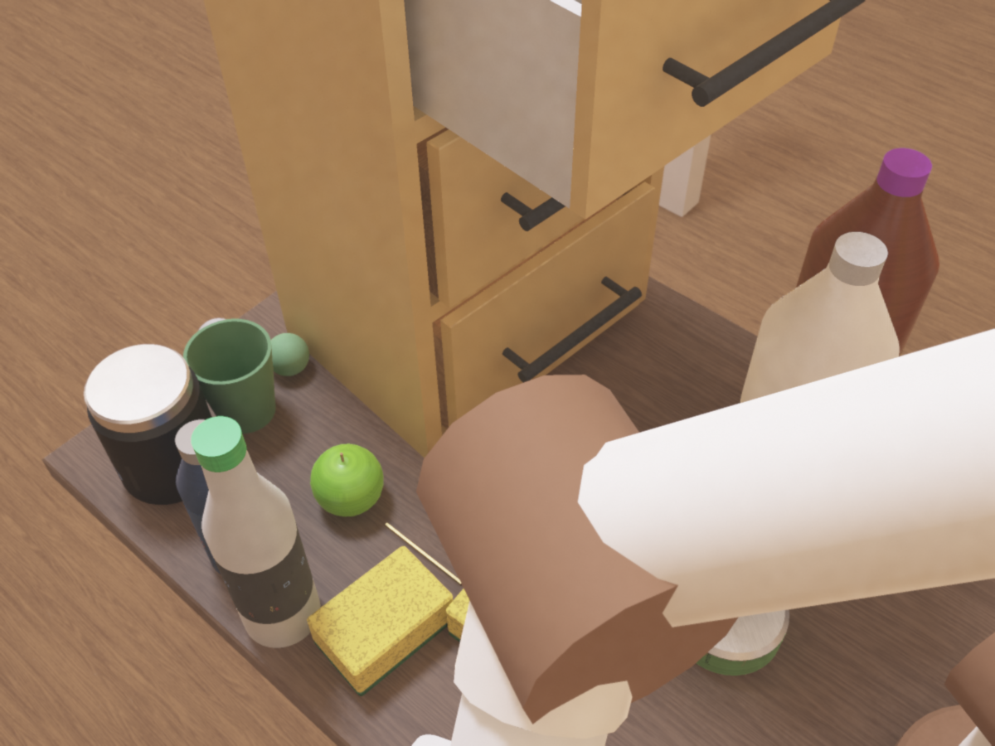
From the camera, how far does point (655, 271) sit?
2169mm

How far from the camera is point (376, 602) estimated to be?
75.3 cm

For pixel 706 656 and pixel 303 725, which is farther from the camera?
pixel 303 725

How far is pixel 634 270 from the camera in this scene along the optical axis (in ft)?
3.042

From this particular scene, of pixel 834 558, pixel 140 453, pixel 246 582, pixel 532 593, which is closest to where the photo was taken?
pixel 834 558

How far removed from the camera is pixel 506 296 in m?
0.794

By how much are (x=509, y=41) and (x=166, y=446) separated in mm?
442

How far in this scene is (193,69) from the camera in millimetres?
2675

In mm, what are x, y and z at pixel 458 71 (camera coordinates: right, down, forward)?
(-22, -172, 578)

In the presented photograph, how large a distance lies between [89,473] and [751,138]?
6.460 ft

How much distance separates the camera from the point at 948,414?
321mm

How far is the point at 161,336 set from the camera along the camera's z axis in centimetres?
206.2

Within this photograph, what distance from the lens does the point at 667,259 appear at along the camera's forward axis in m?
2.193

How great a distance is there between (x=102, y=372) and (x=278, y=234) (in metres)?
0.180

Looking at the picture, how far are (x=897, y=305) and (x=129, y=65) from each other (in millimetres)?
2479

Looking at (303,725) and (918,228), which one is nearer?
(918,228)

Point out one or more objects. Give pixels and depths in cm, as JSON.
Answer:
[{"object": "jar", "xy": [144, 416], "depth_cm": 77.1}, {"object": "cup", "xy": [234, 360], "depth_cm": 90.8}]

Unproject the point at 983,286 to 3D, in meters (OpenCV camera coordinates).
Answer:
(1.023, -0.182, 2.130)
